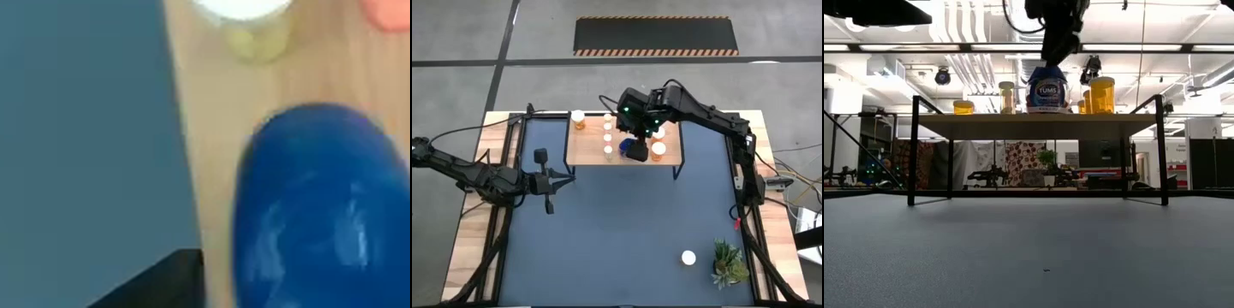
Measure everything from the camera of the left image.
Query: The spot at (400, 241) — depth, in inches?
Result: approx. 4.5 inches
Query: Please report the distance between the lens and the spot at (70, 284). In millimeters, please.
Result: approx. 365 millimeters
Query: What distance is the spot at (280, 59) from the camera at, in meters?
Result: approx. 0.212 meters
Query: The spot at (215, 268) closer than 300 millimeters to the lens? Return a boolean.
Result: true
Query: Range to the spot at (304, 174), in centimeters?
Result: approx. 12.1 centimeters
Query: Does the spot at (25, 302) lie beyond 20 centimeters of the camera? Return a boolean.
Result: true
